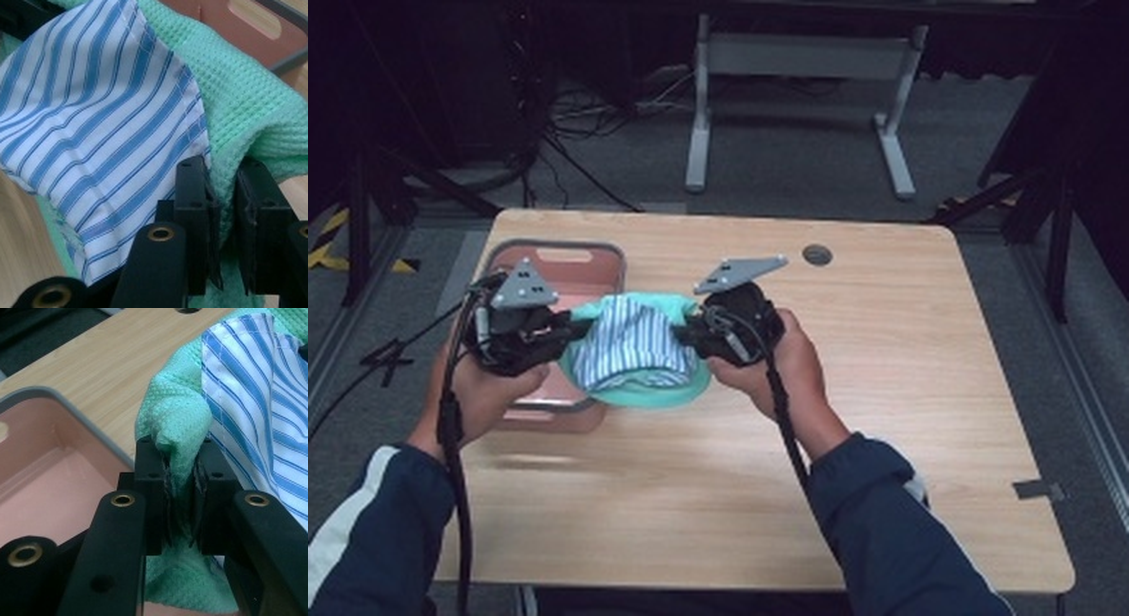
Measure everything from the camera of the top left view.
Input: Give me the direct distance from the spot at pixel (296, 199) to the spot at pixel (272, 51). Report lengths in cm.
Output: 15.7 centimetres
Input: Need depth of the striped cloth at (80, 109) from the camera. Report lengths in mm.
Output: 118 millimetres
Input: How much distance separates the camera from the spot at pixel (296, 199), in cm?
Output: 26.9 centimetres
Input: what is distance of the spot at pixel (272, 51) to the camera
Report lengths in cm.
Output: 32.3 centimetres
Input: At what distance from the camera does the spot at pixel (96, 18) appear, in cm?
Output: 10.5 centimetres
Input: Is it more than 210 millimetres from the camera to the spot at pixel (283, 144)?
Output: No
